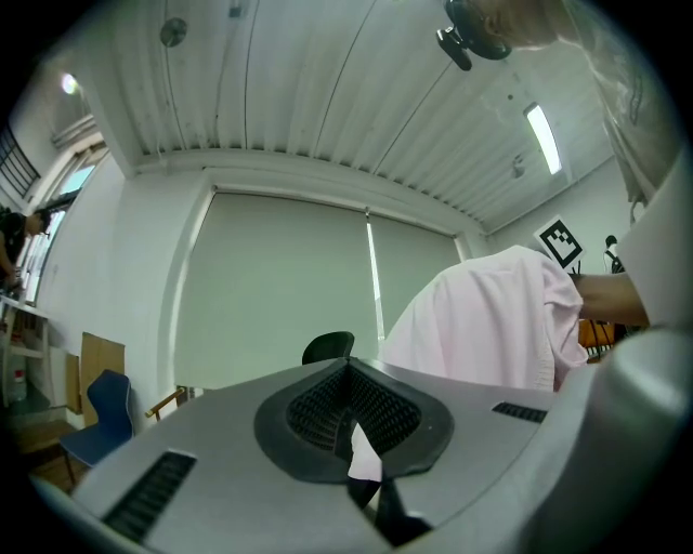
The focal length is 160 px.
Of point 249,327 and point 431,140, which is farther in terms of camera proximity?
point 431,140

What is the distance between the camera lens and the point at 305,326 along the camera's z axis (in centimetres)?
130.2

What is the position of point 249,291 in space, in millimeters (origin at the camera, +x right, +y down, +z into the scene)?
(-800, 114, 1228)

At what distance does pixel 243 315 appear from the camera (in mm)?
1151

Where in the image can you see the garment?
[494, 320]

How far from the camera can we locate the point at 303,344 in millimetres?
1245

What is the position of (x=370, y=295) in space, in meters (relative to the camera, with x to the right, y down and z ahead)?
(0.240, 0.182, 1.614)

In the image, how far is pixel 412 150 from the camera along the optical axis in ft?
5.011

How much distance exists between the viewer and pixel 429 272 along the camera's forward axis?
205.0 centimetres

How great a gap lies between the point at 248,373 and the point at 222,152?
2.152 metres

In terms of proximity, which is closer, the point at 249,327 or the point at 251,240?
the point at 249,327

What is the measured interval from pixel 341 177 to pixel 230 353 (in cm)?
200.8

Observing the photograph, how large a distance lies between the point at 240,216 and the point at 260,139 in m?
0.854

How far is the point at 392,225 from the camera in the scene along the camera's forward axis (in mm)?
2090

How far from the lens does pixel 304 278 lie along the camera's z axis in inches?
56.53

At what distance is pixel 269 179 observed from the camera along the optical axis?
4.856 feet

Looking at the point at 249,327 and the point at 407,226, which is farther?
the point at 407,226

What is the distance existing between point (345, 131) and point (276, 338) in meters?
2.020
